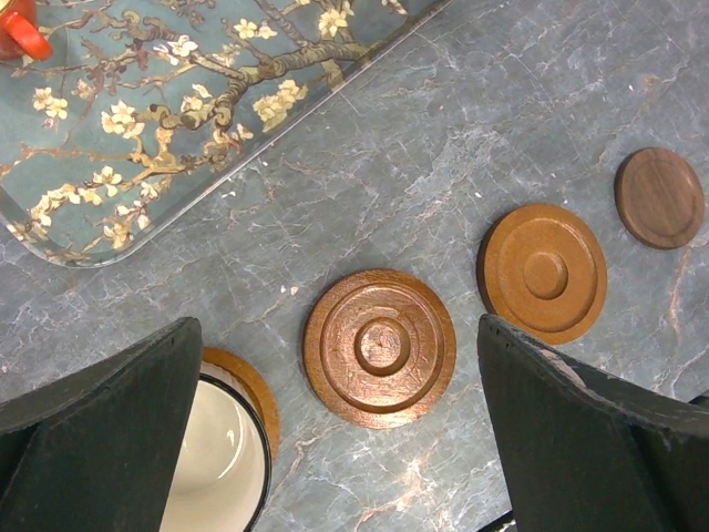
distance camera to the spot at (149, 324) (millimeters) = 303
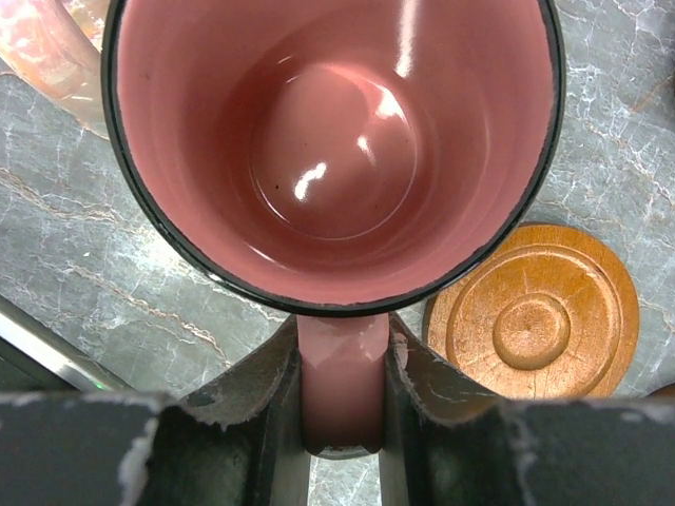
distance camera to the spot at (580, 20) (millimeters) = 208
